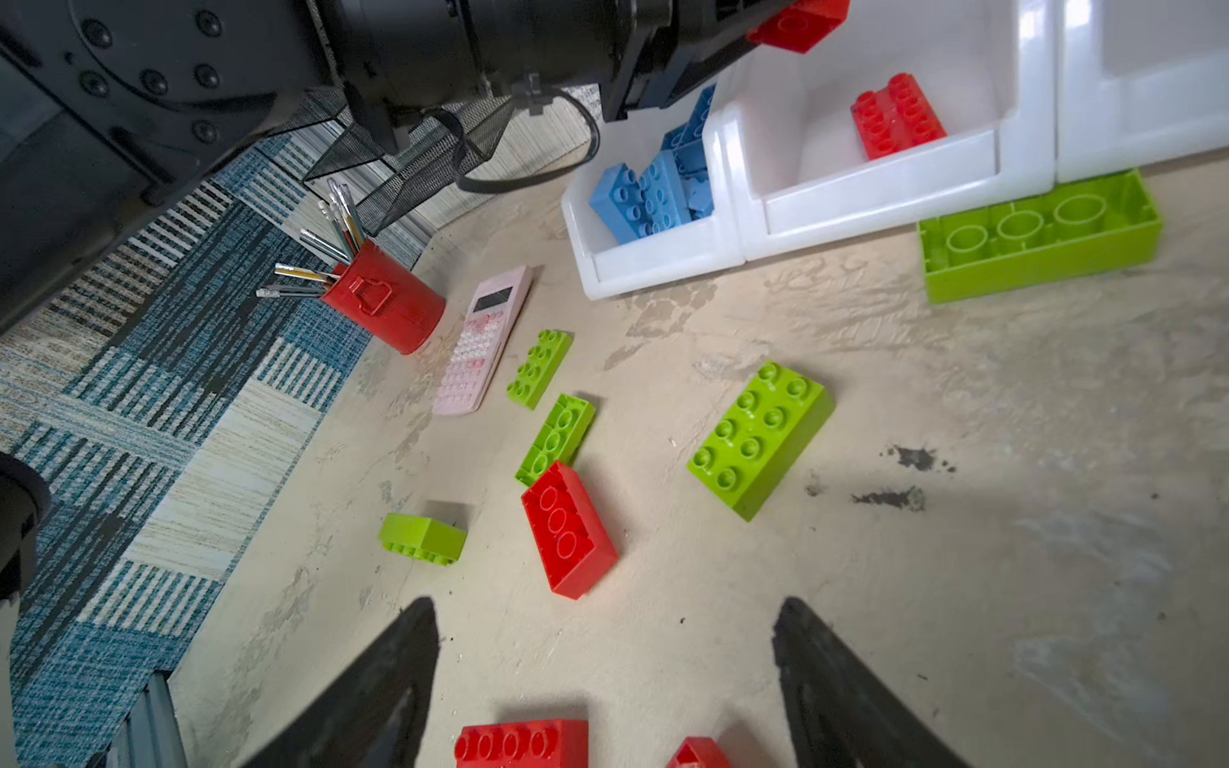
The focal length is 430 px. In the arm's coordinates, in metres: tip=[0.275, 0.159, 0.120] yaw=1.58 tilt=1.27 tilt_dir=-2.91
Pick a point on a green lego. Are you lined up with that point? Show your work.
Green lego: at (1077, 230)
Where the gripper would land if lowered straight down: (774, 690)
Offset right in the image ≈ 0.152 m
Offset up in the image ≈ 0.115 m
Image right, in the arm's axes = (cos(yaw), sin(yaw)) = (cos(1.58), sin(1.58)) = (-0.009, 1.000)
Image up, in the arm's axes = (-sin(yaw), cos(yaw)) = (-1.000, -0.009)
Move = offset right × image right + offset up × image up = 0.152 × (-0.009, 1.000) + 0.115 × (-1.000, -0.009) = (-0.116, 0.151) m
Target = tip + move = (0.275, 0.159) + (-0.116, 0.151) = (0.159, 0.310) m
Distance to move = √((-0.116)² + 0.151²) = 0.190 m
Lined up (within 0.02 m)? 0.190 ≥ 0.02, so no
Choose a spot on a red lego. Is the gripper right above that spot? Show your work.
Red lego: at (544, 742)
Where the gripper would land if lowered straight down: (774, 690)
Offset right in the image ≈ -0.093 m
Offset up in the image ≈ -0.011 m
Image right, in the arm's axes = (cos(yaw), sin(yaw)) = (cos(1.58), sin(1.58)) = (-0.009, 1.000)
Image up, in the arm's axes = (-sin(yaw), cos(yaw)) = (-1.000, -0.009)
Move = offset right × image right + offset up × image up = -0.093 × (-0.009, 1.000) + (-0.011) × (-1.000, -0.009) = (0.012, -0.093) m
Target = tip + move = (0.275, 0.159) + (0.012, -0.093) = (0.287, 0.066) m
Distance to move = √(0.012² + (-0.093)²) = 0.094 m
Lined up (within 0.02 m)? 0.094 ≥ 0.02, so no
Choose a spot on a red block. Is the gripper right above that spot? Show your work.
Red block: at (578, 553)
Where the gripper would land if lowered straight down: (774, 690)
Offset right in the image ≈ -0.077 m
Offset up in the image ≈ 0.059 m
Image right, in the arm's axes = (cos(yaw), sin(yaw)) = (cos(1.58), sin(1.58)) = (-0.009, 1.000)
Image up, in the arm's axes = (-sin(yaw), cos(yaw)) = (-1.000, -0.009)
Move = offset right × image right + offset up × image up = -0.077 × (-0.009, 1.000) + 0.059 × (-1.000, -0.009) = (-0.058, -0.078) m
Target = tip + move = (0.275, 0.159) + (-0.058, -0.078) = (0.217, 0.081) m
Distance to move = √((-0.058)² + (-0.078)²) = 0.097 m
Lined up (within 0.02 m)? 0.097 ≥ 0.02, so no
